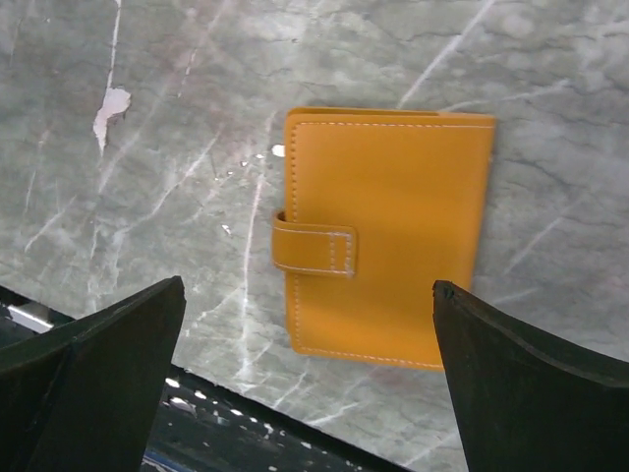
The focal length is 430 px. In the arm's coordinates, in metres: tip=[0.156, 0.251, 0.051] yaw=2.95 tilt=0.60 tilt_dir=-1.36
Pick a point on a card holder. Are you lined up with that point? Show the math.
Card holder: pixel (378, 220)
Where the gripper would land if it went straight down: (321, 263)
Error right in the image ~ 0.021 m
Error up in the image ~ 0.018 m
Image right, in the arm's axes = (cos(yaw), sin(yaw)) = (cos(2.95), sin(2.95)) = (-0.982, 0.190)
Image up, in the arm's axes = (-sin(yaw), cos(yaw)) = (-0.190, -0.982)
Move = error right * image right + error up * image up = 0.021 * (-0.982, 0.190) + 0.018 * (-0.190, -0.982) = (-0.024, -0.014) m
New position = tip + move = (0.156, 0.251) + (-0.024, -0.014) = (0.132, 0.237) m
Distance to move = sqrt((-0.024)**2 + (-0.014)**2) = 0.028 m
Lined up (within 0.02 m)? 0.028 >= 0.02, so no
